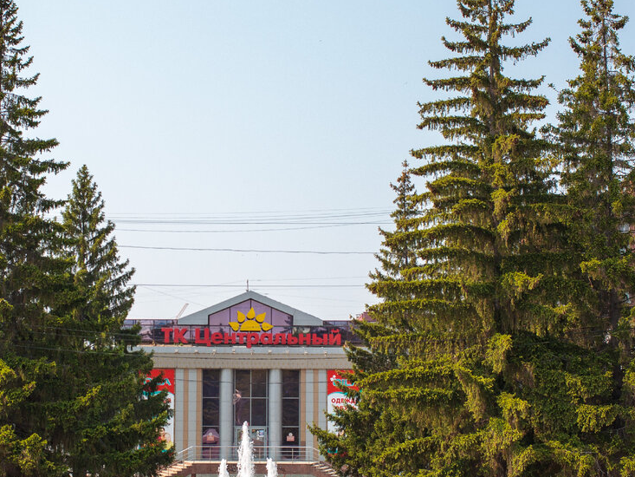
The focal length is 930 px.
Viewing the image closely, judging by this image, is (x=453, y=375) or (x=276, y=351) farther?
(x=276, y=351)

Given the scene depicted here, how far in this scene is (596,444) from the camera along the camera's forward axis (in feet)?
70.8

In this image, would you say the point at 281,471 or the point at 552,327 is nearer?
the point at 552,327

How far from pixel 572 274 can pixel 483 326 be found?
2852 mm

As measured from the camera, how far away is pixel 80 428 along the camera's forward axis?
73.2 ft

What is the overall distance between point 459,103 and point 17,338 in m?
12.5

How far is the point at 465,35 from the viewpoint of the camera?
75.7ft

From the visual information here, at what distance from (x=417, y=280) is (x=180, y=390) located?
41977mm

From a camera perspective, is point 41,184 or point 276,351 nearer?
point 41,184

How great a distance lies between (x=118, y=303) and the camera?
39.6m

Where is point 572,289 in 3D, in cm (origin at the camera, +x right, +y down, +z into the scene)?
(576, 116, 2160)

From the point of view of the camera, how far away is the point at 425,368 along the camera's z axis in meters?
21.9

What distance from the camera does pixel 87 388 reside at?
23.2m

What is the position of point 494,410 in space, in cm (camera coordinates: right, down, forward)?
(399, 390, 2131)

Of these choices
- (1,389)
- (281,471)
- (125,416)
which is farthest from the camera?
(281,471)

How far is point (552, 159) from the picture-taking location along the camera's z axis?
23303mm

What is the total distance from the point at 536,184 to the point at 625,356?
452 cm

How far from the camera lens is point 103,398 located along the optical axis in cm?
2264

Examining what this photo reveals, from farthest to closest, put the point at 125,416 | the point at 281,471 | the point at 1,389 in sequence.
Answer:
the point at 281,471, the point at 125,416, the point at 1,389

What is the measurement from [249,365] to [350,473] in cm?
2666

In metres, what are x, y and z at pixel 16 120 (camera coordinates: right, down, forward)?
(-7.65, -3.00, 23.17)

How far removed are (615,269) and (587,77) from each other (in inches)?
205

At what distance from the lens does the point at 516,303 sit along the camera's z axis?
70.8 feet
